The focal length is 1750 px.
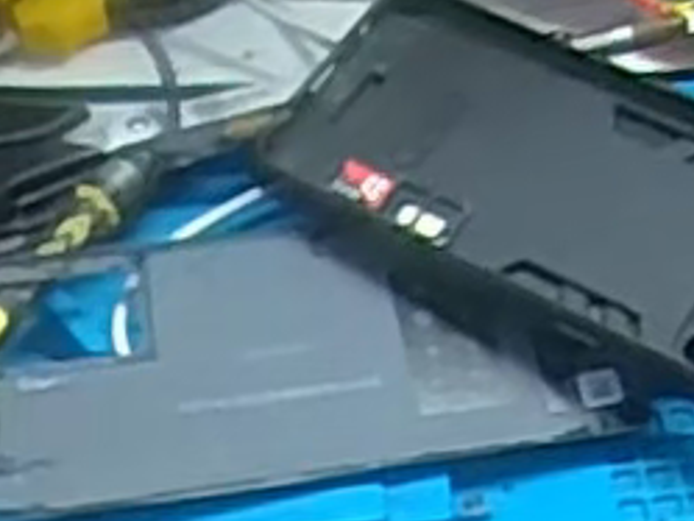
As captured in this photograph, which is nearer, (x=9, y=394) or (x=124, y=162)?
(x=9, y=394)

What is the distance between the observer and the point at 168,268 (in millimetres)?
432

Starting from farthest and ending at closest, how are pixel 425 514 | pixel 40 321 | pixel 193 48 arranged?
pixel 193 48 > pixel 40 321 > pixel 425 514

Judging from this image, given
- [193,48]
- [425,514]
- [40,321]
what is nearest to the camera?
[425,514]

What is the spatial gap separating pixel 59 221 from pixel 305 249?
62mm

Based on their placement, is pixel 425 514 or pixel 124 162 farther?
pixel 124 162

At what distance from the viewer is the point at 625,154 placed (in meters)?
0.441

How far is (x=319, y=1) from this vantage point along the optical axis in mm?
527

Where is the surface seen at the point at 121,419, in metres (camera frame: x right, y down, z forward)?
(-0.052, 0.036, 0.405)

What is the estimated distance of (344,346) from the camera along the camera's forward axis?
0.419m

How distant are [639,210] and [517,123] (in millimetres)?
40

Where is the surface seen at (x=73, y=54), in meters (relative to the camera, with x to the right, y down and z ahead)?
(-0.080, -0.060, 0.517)

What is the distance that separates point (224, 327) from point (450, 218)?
6.1 centimetres

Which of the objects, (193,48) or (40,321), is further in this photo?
(193,48)

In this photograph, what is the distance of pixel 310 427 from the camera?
40.6 centimetres

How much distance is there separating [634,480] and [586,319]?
3.9 cm

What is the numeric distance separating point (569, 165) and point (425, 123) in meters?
0.039

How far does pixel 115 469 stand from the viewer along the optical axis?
1.299 feet

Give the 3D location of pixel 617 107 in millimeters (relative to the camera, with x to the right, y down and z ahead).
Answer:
(70, -40, 451)

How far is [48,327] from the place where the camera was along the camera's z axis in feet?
1.422

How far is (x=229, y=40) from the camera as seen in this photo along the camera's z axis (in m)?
0.523

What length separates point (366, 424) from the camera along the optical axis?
0.406 meters

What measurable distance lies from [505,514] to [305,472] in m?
0.047
